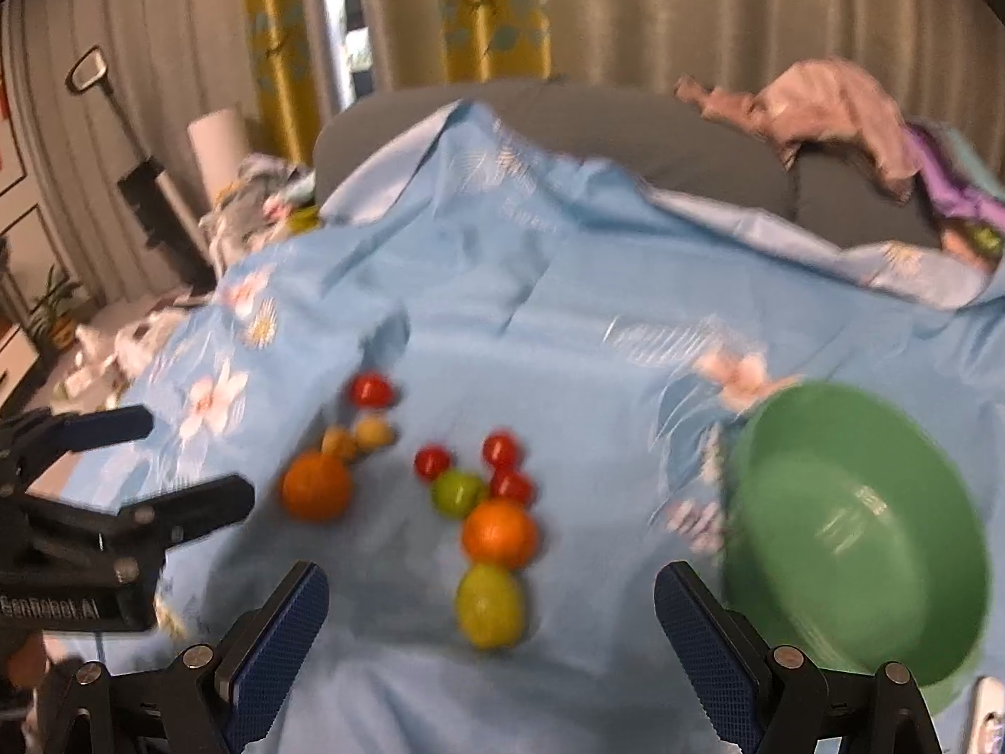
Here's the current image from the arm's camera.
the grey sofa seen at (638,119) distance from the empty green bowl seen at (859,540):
22.5 in
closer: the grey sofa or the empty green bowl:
the empty green bowl
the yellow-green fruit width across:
1.4 in
